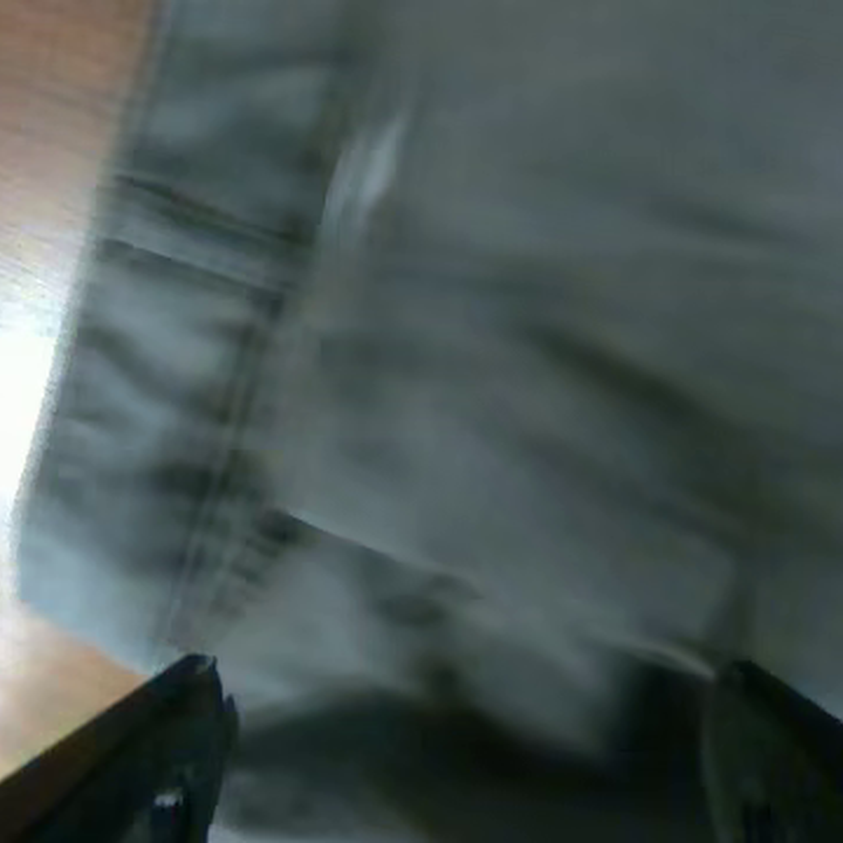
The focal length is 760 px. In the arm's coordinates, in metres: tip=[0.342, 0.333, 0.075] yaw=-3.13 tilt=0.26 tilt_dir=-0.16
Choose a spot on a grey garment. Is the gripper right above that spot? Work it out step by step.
Grey garment: pixel (759, 312)
Where the gripper would land: (551, 461)
Error right in the picture ≈ 0.037 m
Error up in the picture ≈ 0.033 m
Picture right, in the arm's axes = (cos(yaw), sin(yaw)) = (cos(-3.13), sin(-3.13)) = (-1.000, -0.012)
Picture up, in the arm's axes = (-sin(yaw), cos(yaw)) = (0.012, -1.000)
Move = error right * picture right + error up * picture up = 0.037 * (-1.000, -0.012) + 0.033 * (0.012, -1.000) = (-0.037, -0.033) m
Target = tip + move = (0.342, 0.333) + (-0.037, -0.033) = (0.305, 0.300) m
Distance to move = sqrt((-0.037)^2 + (-0.033)^2) = 0.050 m
Lined up (within 0.02 m)? 0.050 >= 0.02, so no
